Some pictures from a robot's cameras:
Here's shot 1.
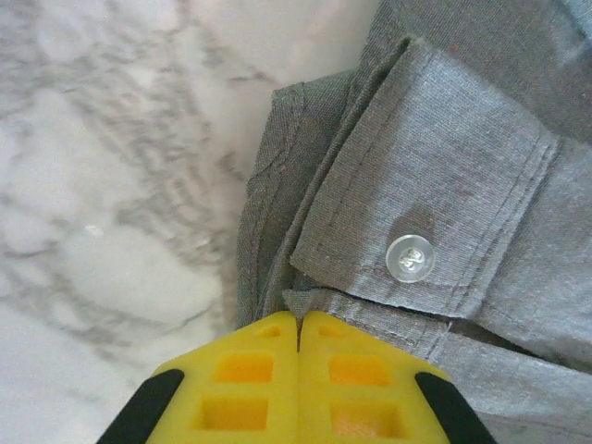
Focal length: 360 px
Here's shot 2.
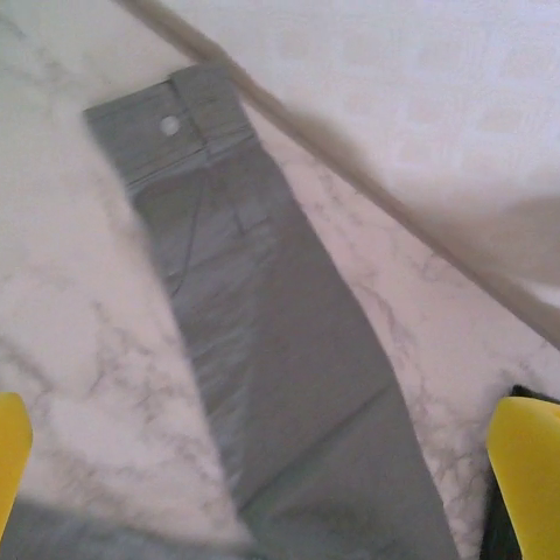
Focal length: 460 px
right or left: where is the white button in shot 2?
left
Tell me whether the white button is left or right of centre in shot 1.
right
